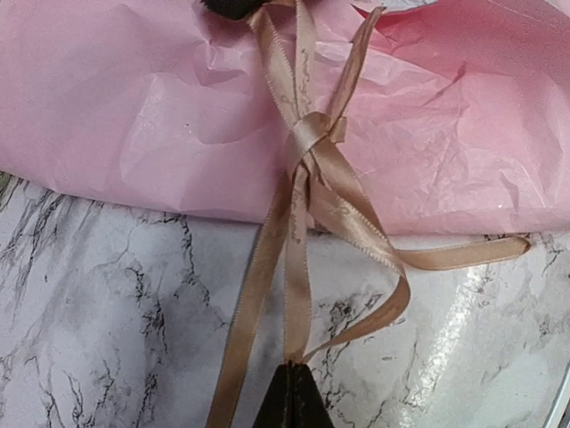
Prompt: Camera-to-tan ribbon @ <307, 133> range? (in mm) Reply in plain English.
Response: About 99 millimetres.

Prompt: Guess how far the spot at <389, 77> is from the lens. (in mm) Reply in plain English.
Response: The spot at <389, 77> sits about 119 millimetres away.

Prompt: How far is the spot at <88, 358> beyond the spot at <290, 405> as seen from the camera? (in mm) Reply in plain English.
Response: Around 52 millimetres deeper.

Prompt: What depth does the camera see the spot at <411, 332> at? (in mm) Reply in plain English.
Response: 111 millimetres from the camera.

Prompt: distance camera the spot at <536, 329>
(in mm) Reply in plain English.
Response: Depth: 101 millimetres.

